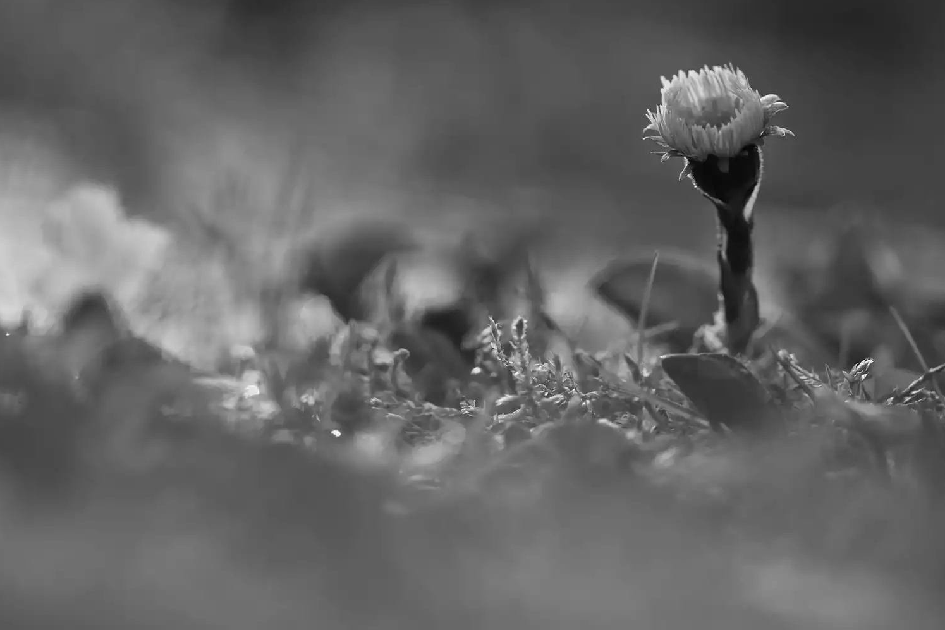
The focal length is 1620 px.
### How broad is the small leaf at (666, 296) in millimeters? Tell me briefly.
The small leaf at (666, 296): about 15 mm.

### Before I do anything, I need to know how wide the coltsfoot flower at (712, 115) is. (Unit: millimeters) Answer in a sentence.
My estimate is 20 mm.

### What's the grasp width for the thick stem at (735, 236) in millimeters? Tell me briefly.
roughly 5 mm

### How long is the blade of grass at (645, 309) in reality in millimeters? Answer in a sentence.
It's about 17 mm long.

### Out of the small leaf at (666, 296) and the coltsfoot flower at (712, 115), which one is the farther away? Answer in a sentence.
The small leaf is further.

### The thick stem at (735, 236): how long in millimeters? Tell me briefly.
Around 29 mm, longest side.

